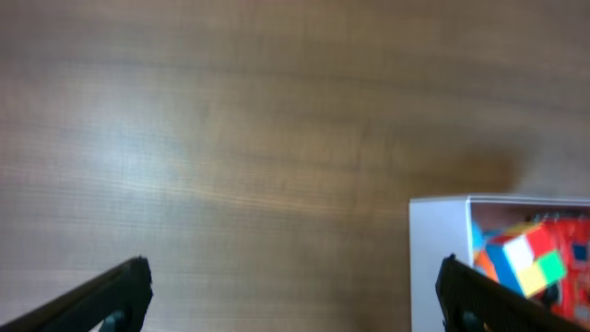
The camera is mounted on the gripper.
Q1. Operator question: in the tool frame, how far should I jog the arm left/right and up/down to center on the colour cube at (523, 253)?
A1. Right by 20.6 centimeters; down by 11.5 centimeters.

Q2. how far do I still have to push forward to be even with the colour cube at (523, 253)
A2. 13.5 centimeters.

